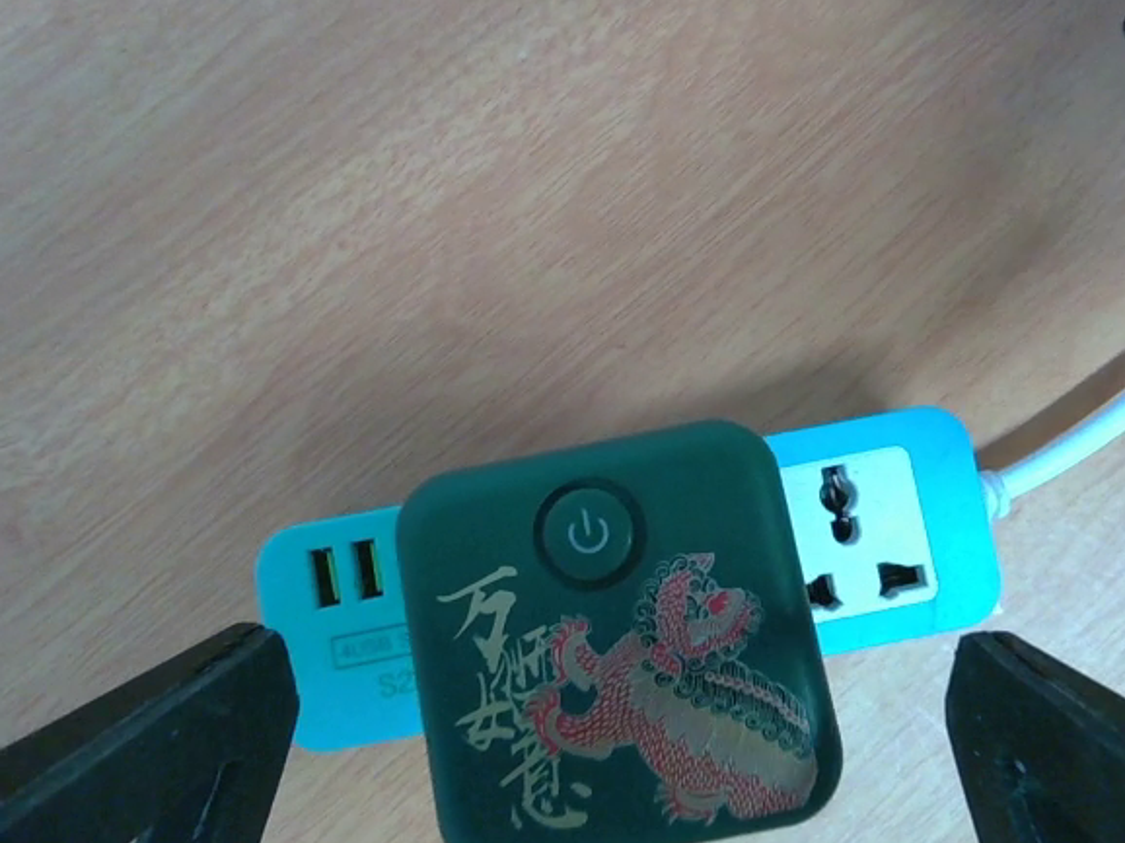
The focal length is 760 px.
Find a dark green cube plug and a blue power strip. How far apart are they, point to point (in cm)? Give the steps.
Dark green cube plug: at (623, 649), depth ≈ 10.3 cm
Blue power strip: at (886, 524), depth ≈ 16.4 cm
Offset in the image plane ≈ 5.8 cm
Depth offset = 16.4 - 10.3 = 6.1 cm
Distance = √(offset in the image plane² + depth offset²) = √(5.8² + 6.1²) = 8.4 cm
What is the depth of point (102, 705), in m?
0.07
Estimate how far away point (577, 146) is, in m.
0.20
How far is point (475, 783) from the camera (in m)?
0.10
